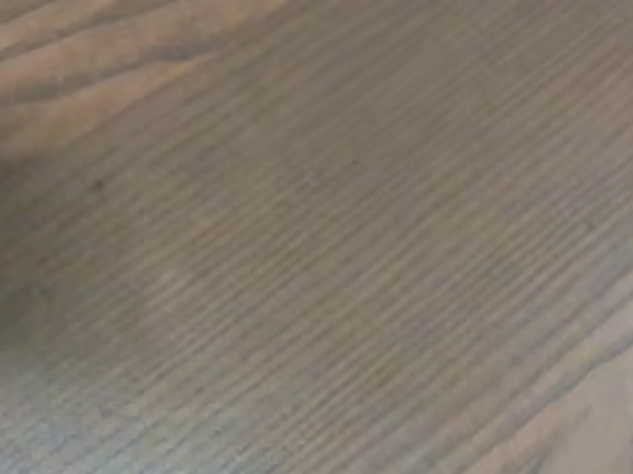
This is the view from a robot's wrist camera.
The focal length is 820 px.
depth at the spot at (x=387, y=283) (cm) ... 29
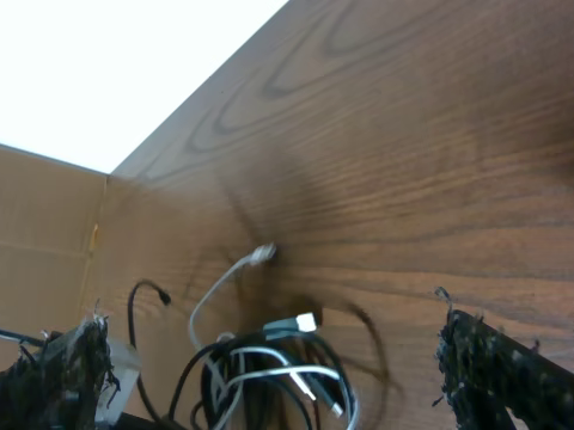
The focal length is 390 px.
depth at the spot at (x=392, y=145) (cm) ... 27
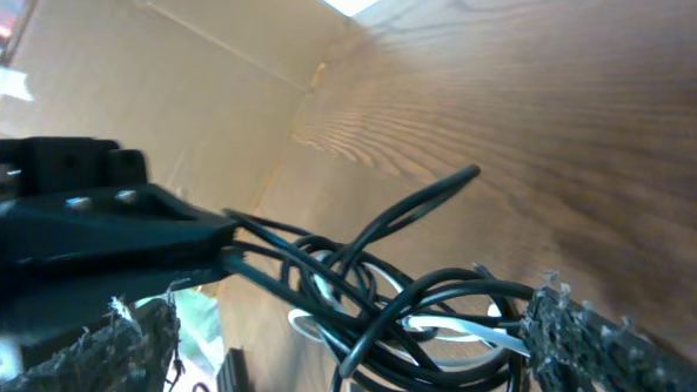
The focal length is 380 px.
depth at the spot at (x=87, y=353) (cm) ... 7
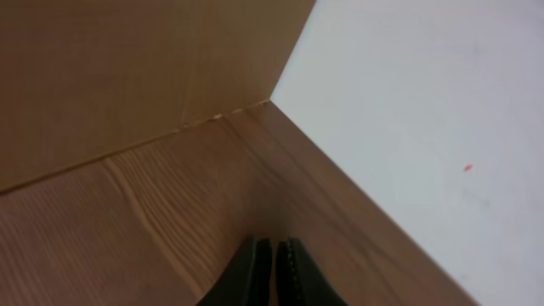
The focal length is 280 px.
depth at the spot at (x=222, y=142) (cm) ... 48
